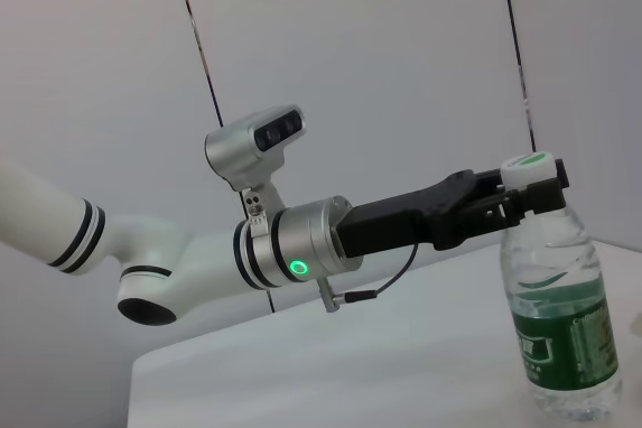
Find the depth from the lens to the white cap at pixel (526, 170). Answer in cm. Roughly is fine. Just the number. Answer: 45
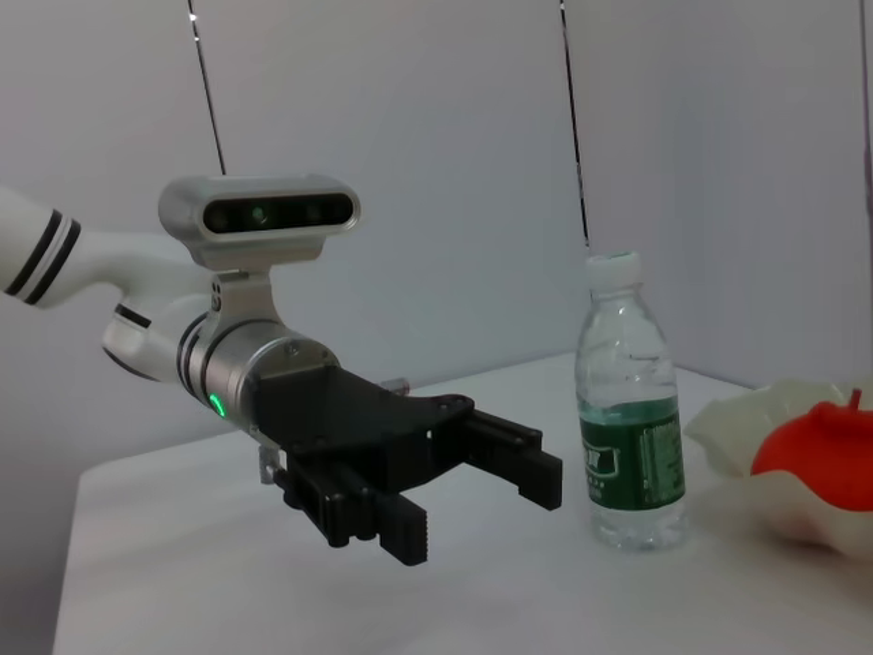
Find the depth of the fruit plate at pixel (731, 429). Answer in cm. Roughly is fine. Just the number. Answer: 56
